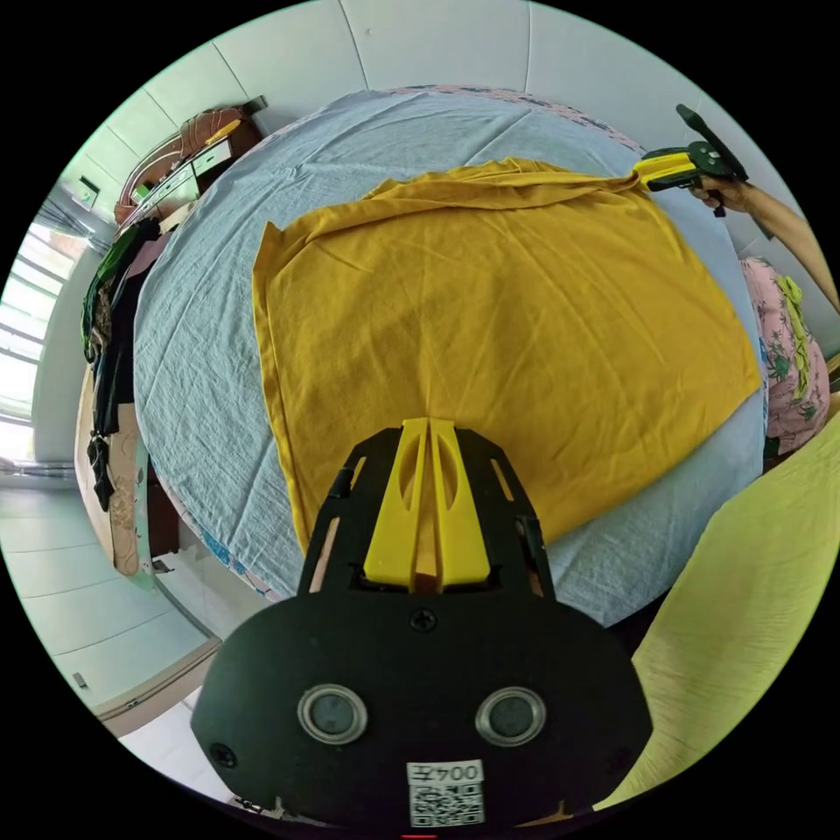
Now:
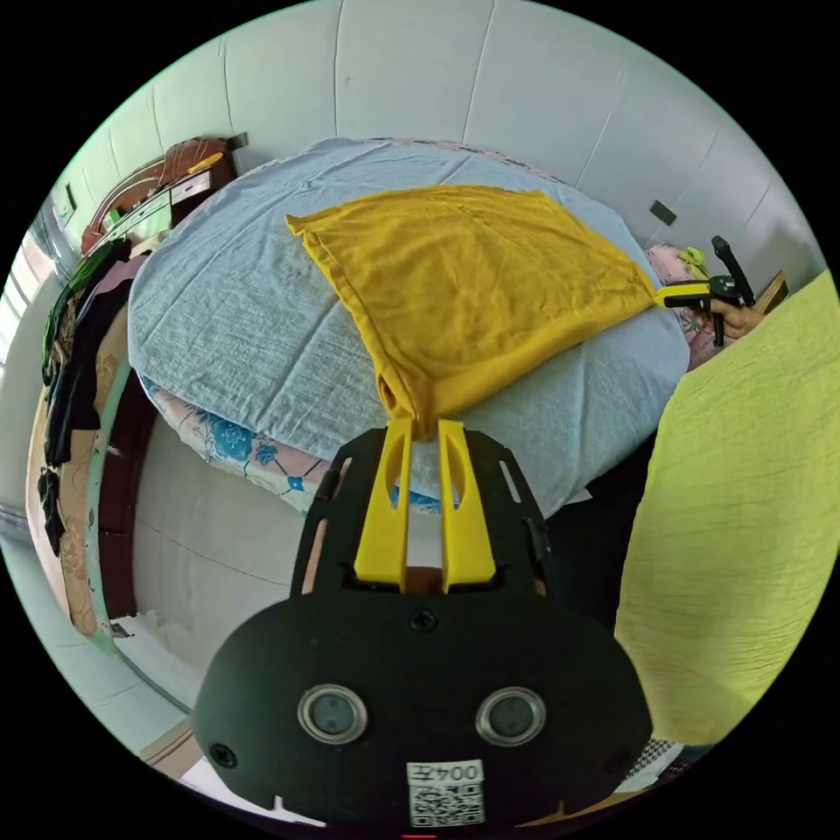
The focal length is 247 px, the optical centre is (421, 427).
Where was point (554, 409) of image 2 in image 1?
hidden
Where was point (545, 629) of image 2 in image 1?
on the gripper
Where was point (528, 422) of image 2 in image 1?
hidden
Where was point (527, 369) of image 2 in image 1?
hidden
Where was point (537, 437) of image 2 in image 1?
hidden
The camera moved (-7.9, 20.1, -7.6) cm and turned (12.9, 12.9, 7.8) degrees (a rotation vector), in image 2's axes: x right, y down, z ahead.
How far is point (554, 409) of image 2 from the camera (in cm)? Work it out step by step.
Match in image 1: hidden, so can't triangulate
Estimated depth ≈ 23.0 cm
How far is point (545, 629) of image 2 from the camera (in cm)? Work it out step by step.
Match in image 1: it moves with the camera, so can't triangulate
Estimated depth ≈ 4.2 cm
